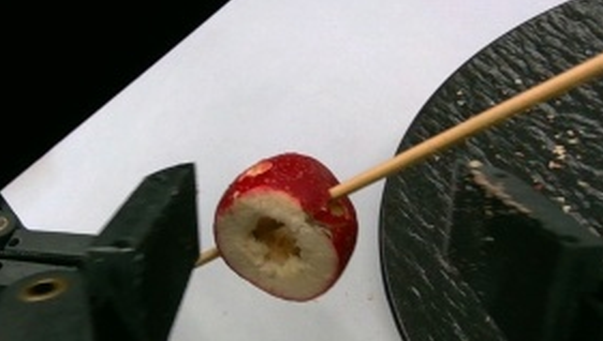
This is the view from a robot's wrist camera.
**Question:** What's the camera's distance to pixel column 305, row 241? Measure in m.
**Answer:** 0.098 m from the camera.

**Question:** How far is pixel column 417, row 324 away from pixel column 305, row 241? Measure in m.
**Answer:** It comes to 0.070 m.

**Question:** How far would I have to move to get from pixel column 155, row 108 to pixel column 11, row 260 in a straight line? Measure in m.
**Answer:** About 0.257 m apart.

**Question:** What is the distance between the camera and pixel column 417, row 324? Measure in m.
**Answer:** Somewhere near 0.147 m.

